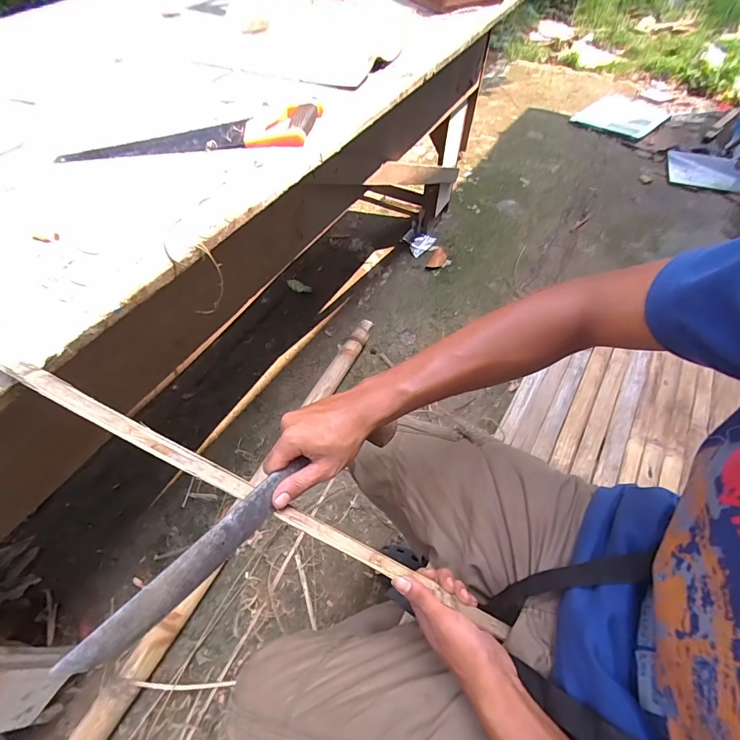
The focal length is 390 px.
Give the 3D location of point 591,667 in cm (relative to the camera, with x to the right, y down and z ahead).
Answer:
(18.7, 25.1, 33.2)

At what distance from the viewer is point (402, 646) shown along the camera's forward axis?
1.423 ft

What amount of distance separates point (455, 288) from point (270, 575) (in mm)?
1105

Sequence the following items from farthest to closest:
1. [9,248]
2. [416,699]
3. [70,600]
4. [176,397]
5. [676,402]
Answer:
[176,397], [70,600], [676,402], [9,248], [416,699]

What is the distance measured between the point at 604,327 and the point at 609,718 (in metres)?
0.320

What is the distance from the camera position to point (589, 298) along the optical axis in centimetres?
36.1

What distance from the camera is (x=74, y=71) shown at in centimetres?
84.4

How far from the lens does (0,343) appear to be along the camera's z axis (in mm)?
405

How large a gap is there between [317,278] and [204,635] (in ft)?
3.868

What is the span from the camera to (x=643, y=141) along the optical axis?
2.123 metres

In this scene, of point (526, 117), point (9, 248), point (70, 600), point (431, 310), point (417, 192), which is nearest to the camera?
point (9, 248)

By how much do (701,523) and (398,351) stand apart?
109.4cm

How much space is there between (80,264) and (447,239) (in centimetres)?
140.6

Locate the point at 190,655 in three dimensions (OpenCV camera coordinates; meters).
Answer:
(-0.379, 0.605, 0.831)

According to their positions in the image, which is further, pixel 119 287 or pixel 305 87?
pixel 305 87

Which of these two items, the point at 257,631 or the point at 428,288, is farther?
the point at 428,288

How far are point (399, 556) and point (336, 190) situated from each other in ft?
2.839

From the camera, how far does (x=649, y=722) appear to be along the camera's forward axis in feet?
1.005

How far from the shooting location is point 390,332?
1398 millimetres

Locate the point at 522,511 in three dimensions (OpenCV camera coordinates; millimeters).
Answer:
(182, 169, 471)

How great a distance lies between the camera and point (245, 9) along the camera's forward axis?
3.383ft

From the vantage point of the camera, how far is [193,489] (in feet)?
3.373

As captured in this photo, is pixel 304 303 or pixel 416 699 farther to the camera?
pixel 304 303
